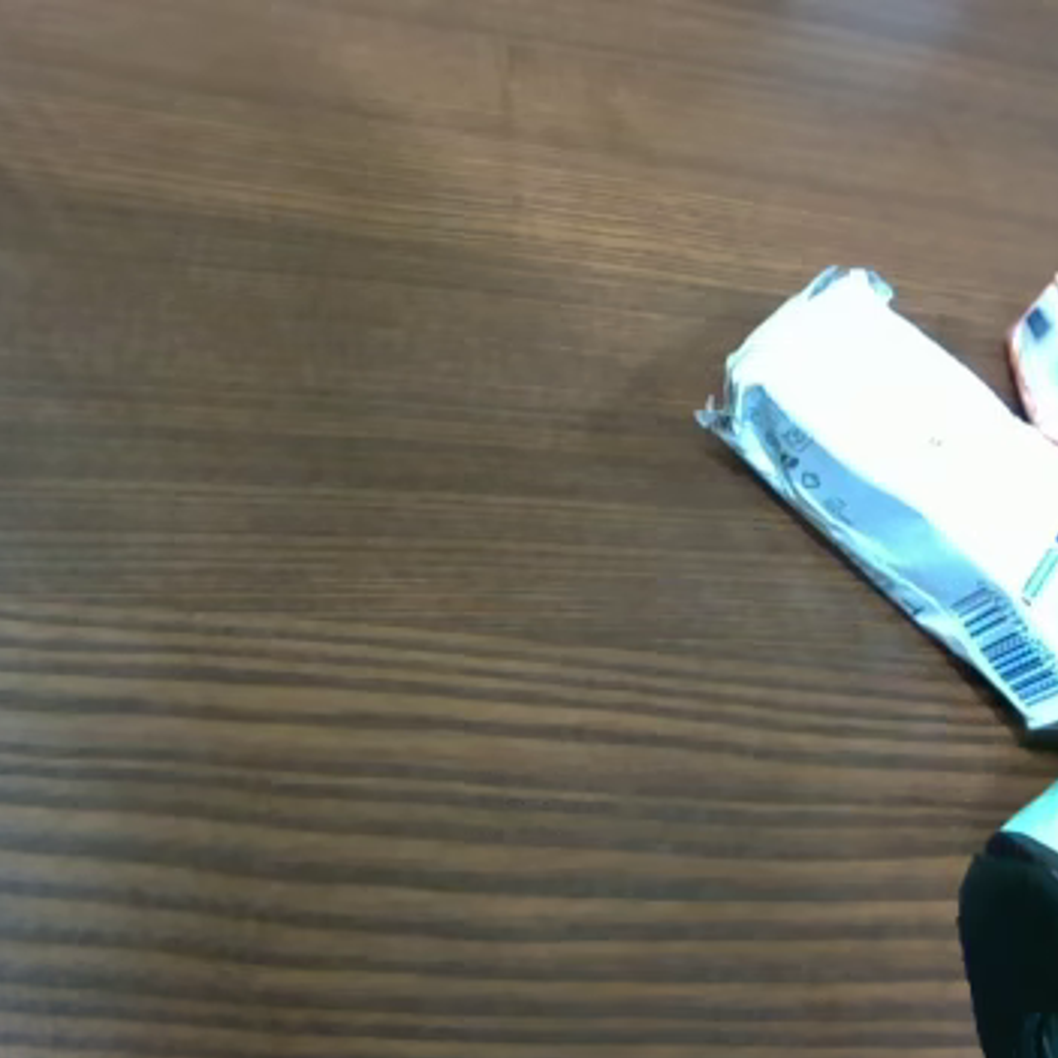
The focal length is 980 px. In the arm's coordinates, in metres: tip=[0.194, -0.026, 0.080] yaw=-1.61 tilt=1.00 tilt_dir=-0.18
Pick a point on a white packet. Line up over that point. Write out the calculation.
White packet: at (1023, 559)
Going straight down, the gripper lands at: (343, 993)
Offset right in the image ≈ 0.154 m
Offset up in the image ≈ 0.096 m
Image right, in the arm's axes = (cos(yaw), sin(yaw)) = (cos(-1.61), sin(-1.61)) = (-0.039, -0.999)
Image up, in the arm's axes = (-sin(yaw), cos(yaw)) = (0.999, -0.039)
Move = offset right · image right + offset up · image up = 0.154 · (-0.039, -0.999) + 0.096 · (0.999, -0.039) = (0.090, -0.158) m
Target = tip + move = (0.194, -0.026) + (0.090, -0.158) = (0.284, -0.184) m
Distance to move = √(0.090² + (-0.158)²) = 0.182 m
Lined up before the move (within 0.02 m)? 0.182 ≥ 0.02, so no
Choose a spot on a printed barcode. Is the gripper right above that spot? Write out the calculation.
Printed barcode: at (1023, 664)
Going straight down, the gripper lands at: (343, 993)
Offset right in the image ≈ 0.154 m
Offset up in the image ≈ 0.073 m
Image right, in the arm's axes = (cos(yaw), sin(yaw)) = (cos(-1.61), sin(-1.61)) = (-0.039, -0.999)
Image up, in the arm's axes = (-sin(yaw), cos(yaw)) = (0.999, -0.039)
Move = offset right · image right + offset up · image up = 0.154 · (-0.039, -0.999) + 0.073 · (0.999, -0.039) = (0.067, -0.157) m
Target = tip + move = (0.194, -0.026) + (0.067, -0.157) = (0.261, -0.183) m
Distance to move = √(0.067² + (-0.157)²) = 0.171 m
Lined up (within 0.02 m)? 0.171 ≥ 0.02, so no
